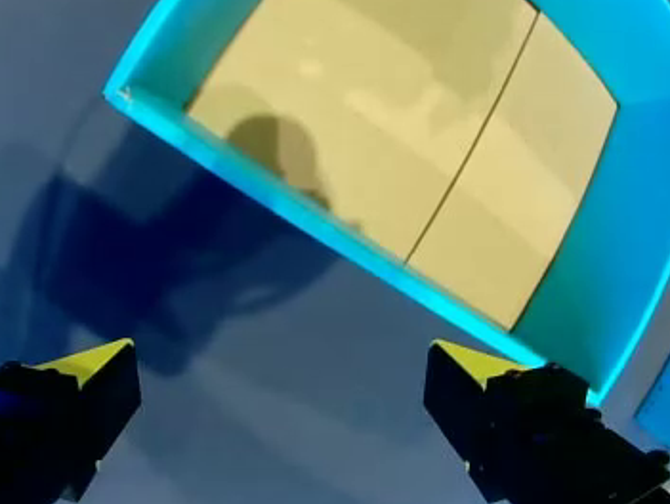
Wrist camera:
Q: the depth at pixel (522, 167)?
(a) 49.8 centimeters
(b) 33.7 centimeters
A: (b) 33.7 centimeters
Q: the depth at pixel (315, 319)?
(a) 52.6 centimeters
(b) 33.2 centimeters
(c) 83.5 centimeters
A: (b) 33.2 centimeters
Q: the depth at pixel (243, 178)?
(a) 27.6 centimeters
(b) 15.9 centimeters
A: (b) 15.9 centimeters
Q: the depth at pixel (291, 147)?
(a) 29.3 centimeters
(b) 50.4 centimeters
A: (a) 29.3 centimeters
Q: the depth at pixel (283, 8)?
(a) 26.5 centimeters
(b) 14.4 centimeters
(c) 7.9 centimeters
(d) 4.3 centimeters
A: (a) 26.5 centimeters
Q: the depth at pixel (178, 476)?
(a) 34.6 centimeters
(b) 58.6 centimeters
(c) 99.2 centimeters
(d) 167.7 centimeters
A: (a) 34.6 centimeters
